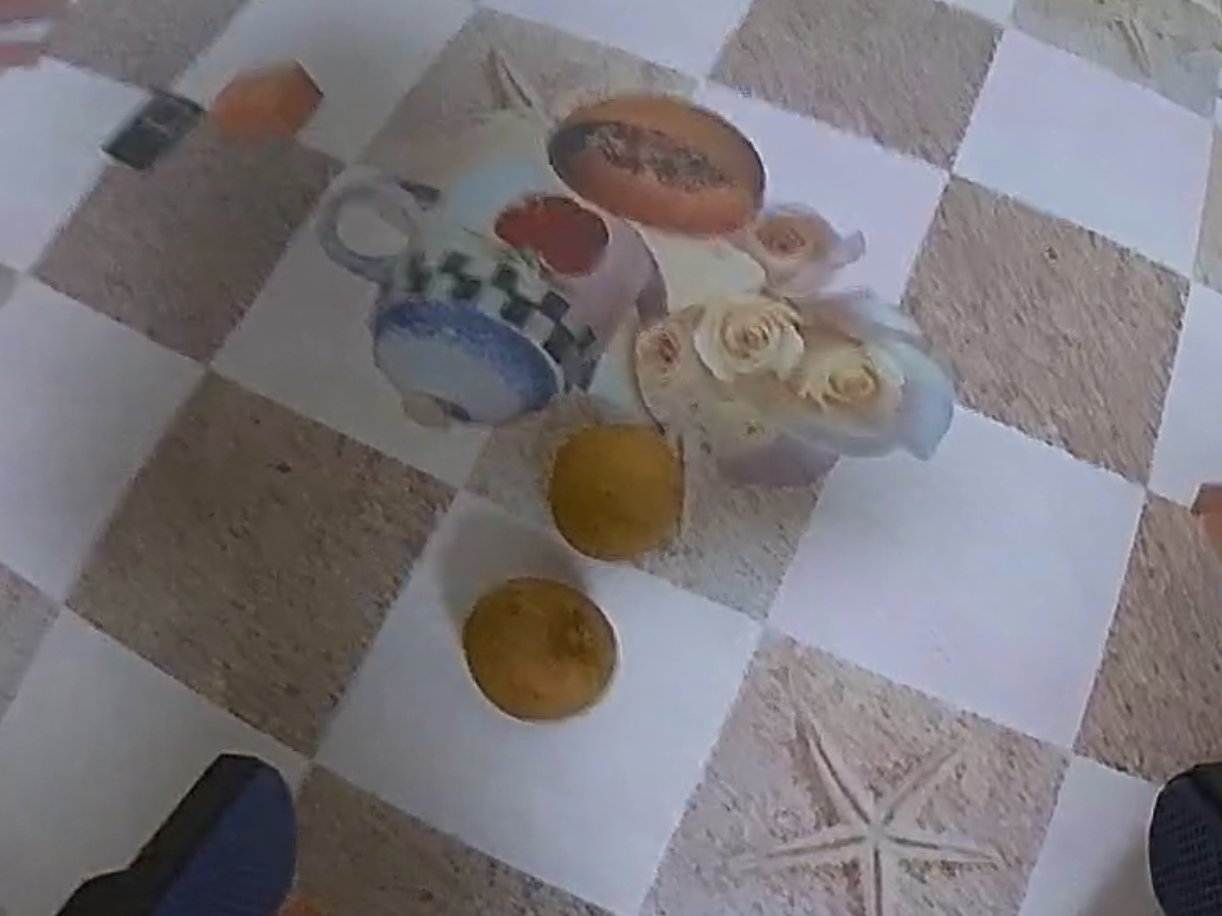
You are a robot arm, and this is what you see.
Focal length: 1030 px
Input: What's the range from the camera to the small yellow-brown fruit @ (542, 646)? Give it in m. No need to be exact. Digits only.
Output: 0.17
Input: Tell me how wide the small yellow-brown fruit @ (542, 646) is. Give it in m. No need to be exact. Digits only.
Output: 0.03
